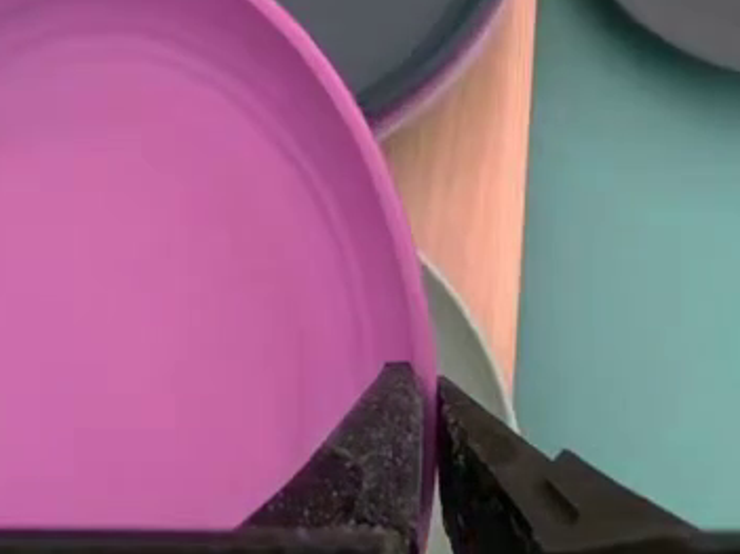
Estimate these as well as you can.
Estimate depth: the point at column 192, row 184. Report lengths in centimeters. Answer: 14.3 cm
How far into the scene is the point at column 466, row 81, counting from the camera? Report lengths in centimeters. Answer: 26.1 cm
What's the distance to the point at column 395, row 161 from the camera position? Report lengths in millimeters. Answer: 262 mm
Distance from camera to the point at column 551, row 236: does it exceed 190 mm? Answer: yep
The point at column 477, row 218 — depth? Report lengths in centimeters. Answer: 25.7 cm
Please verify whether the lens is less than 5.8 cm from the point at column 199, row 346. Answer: nope
